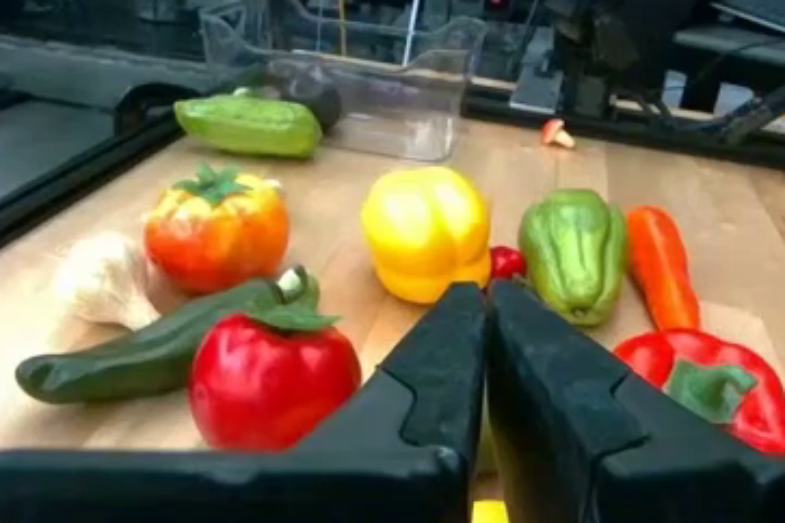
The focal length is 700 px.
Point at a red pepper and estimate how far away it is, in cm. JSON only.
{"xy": [703, 370], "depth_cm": 26.8}
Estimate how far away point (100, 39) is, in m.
3.622
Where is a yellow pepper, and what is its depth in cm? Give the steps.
Position in the image: (424, 215)
Edge pixels: (371, 249), (490, 216)
Size in pixels = √((490 − 371)² + (249 − 216)²) = 123 px
True size ≈ 7.4 cm
Depth = focal length × true size ÷ size in pixels = 700 × 7.4 ÷ 123 = 42.1 cm
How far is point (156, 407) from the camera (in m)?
0.329
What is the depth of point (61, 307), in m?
0.390
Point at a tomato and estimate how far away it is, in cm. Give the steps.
Position in the image: (217, 219)
Edge pixels: (145, 249), (284, 207)
Size in pixels = √((284 − 145)² + (249 − 207)²) = 145 px
True size ≈ 8.2 cm
Depth = focal length × true size ÷ size in pixels = 700 × 8.2 ÷ 145 = 39.6 cm
